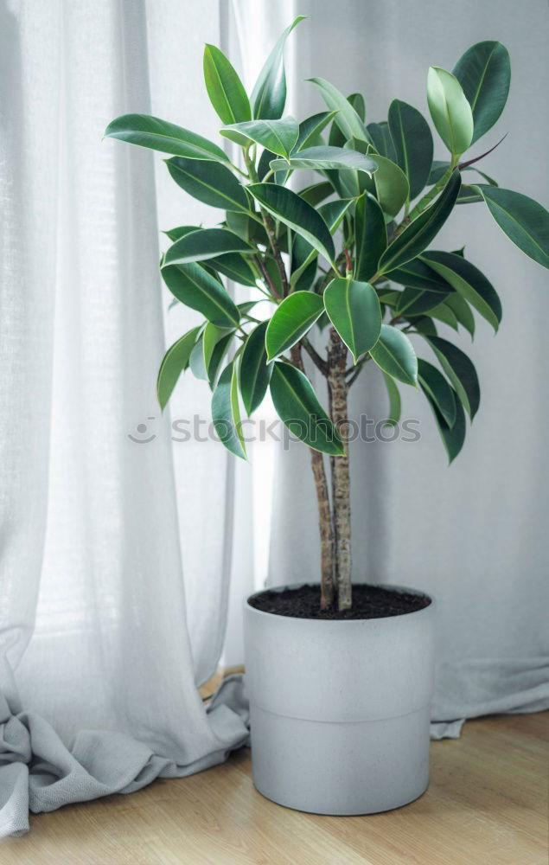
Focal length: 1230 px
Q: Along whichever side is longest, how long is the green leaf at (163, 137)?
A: around 0.16 m
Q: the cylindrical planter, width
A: around 0.25 m
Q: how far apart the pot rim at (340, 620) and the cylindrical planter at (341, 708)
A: around 0.12 m
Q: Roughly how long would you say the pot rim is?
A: around 0.27 m
